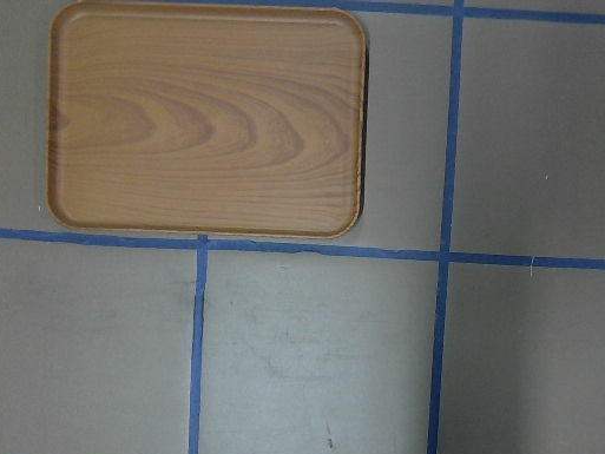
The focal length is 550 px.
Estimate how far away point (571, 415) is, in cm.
54.7
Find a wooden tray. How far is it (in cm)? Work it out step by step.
Position in the image: (202, 118)
Edges: (50, 113), (362, 124)
Size in pixels = √((362 - 50)² + (124 - 113)²) = 312 px
Actual size ≈ 30.8 cm
Depth = focal length · actual size / size in pixels = 550 · 30.8 / 312 = 54.3 cm
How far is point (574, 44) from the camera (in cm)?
53.1
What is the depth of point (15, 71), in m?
0.535
